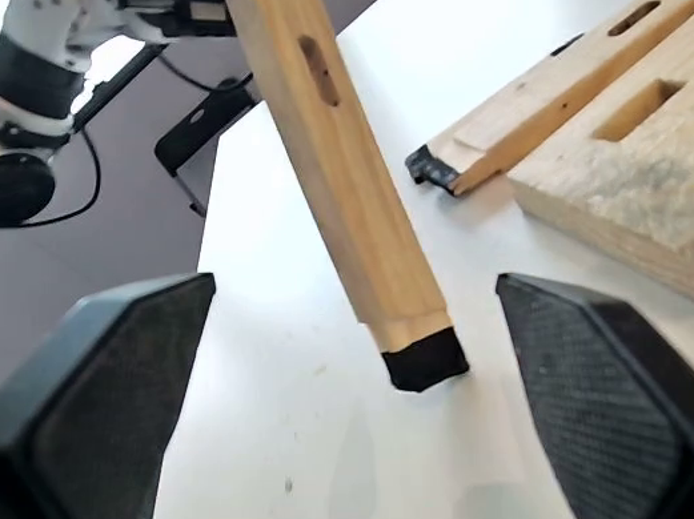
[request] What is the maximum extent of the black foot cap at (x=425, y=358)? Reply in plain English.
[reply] I make the black foot cap at (x=425, y=358) about 30mm.
